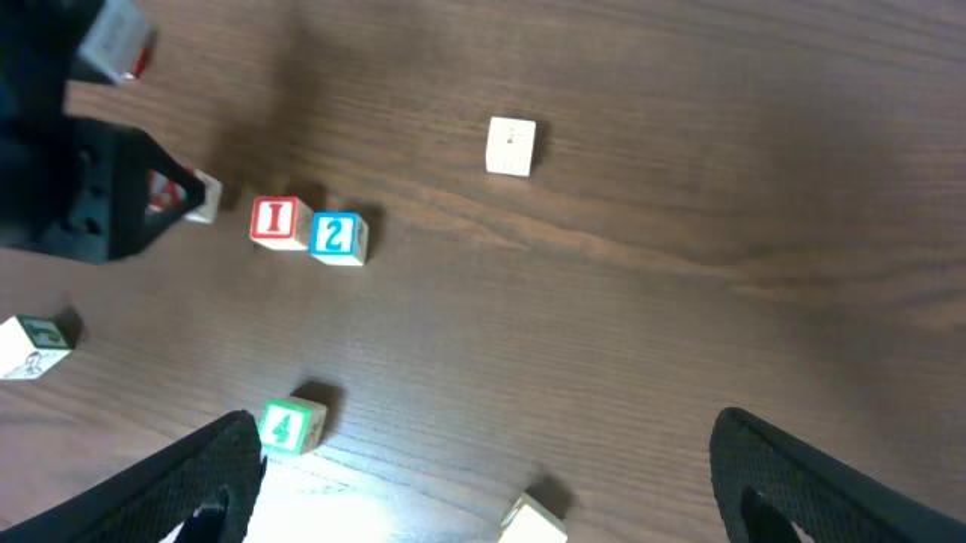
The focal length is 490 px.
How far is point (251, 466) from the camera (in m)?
0.093
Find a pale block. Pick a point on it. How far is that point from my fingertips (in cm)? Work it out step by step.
Where the fingertips would meet: pixel (477, 449), depth ≈ 9.5 cm
Pale block: pixel (35, 347), depth ≈ 31.7 cm
Forward = object depth − fingertip depth = 31.7 − 9.5 = 22.2 cm
Right of the fingertips ≈ -28.9 cm
Down from the fingertips ≈ 1.6 cm
Total distance = √(forward² + right² + down²) = √(22.2² + (-28.9)² + 1.6²) = 36.5 cm
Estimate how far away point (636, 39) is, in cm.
37.3
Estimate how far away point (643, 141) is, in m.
0.356
